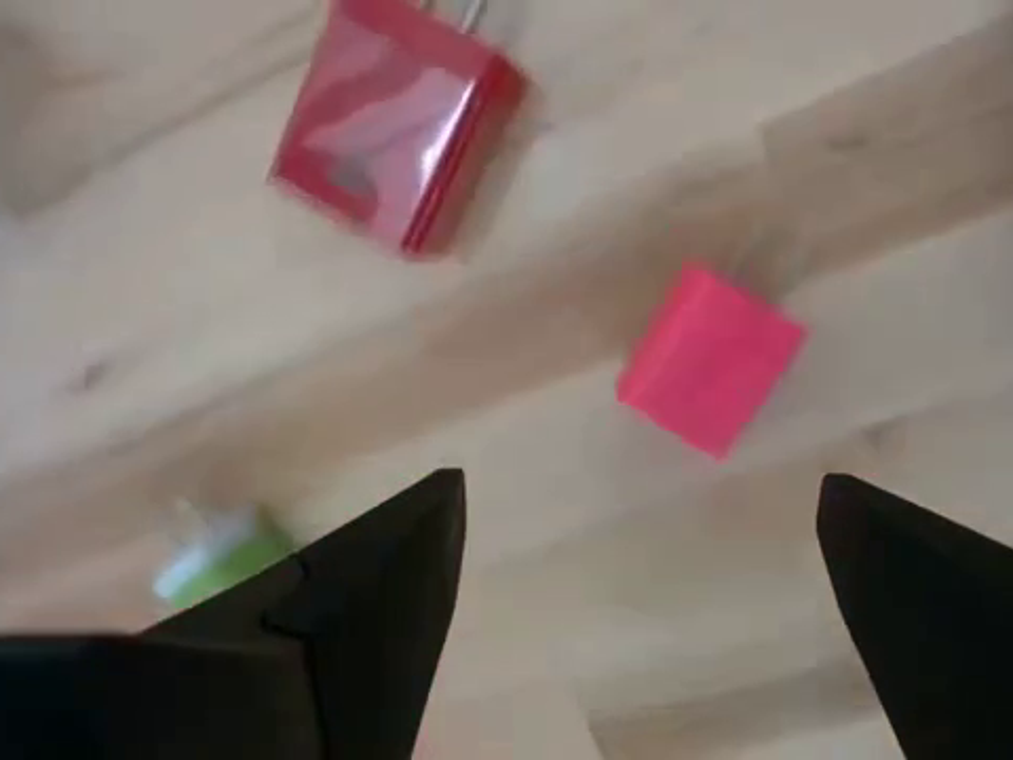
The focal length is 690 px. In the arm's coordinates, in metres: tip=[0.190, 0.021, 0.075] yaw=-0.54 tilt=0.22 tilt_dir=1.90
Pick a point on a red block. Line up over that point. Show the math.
Red block: pixel (708, 362)
Going straight down, the gripper lands at: (668, 406)
Gap right in the image: about 0.009 m
Gap up in the image: about 0.011 m
Image right, in the arm's axes = (cos(yaw), sin(yaw)) = (cos(-0.54), sin(-0.54)) = (0.858, -0.514)
Image up, in the arm's axes = (-sin(yaw), cos(yaw)) = (0.514, 0.858)
Move = gap right * image right + gap up * image up = 0.009 * (0.858, -0.514) + 0.011 * (0.514, 0.858) = (0.013, 0.005) m
Goal = tip + move = (0.190, 0.021) + (0.013, 0.005) = (0.203, 0.026) m
Distance to move = sqrt(0.013^2 + 0.005^2) = 0.014 m
Lined up before moving (within 0.02 m)? 0.014 < 0.02, so yes
